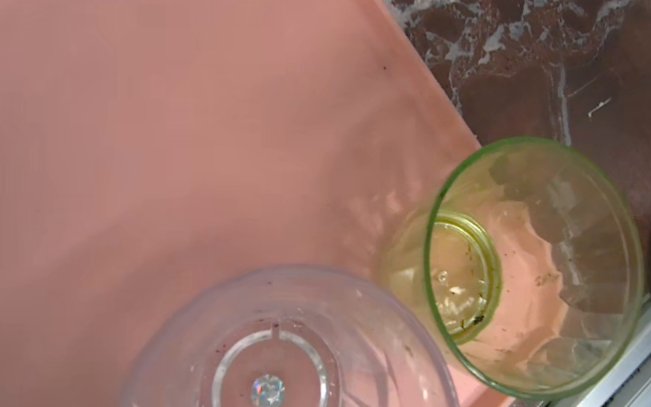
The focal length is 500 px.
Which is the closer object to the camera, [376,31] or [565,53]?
[376,31]

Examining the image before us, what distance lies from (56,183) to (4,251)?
0.098 ft

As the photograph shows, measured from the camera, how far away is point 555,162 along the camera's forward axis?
155mm

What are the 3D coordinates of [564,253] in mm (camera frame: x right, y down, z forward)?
(89, 18, 181)

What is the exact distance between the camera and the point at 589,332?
0.518ft

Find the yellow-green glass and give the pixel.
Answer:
[532, 268]

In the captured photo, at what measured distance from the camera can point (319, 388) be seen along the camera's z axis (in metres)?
0.203

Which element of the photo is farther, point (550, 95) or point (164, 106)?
point (550, 95)

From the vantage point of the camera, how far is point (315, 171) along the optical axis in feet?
0.722

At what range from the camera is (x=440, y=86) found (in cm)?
24.2

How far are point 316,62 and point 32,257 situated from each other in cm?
13.6

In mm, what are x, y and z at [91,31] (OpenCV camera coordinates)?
(-94, -65, 215)

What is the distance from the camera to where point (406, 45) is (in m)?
0.225

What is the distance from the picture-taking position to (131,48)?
0.216 m

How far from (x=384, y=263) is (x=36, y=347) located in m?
0.137

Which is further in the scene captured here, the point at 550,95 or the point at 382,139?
the point at 550,95

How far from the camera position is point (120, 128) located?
0.210 meters

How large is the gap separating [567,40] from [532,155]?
5.38 inches
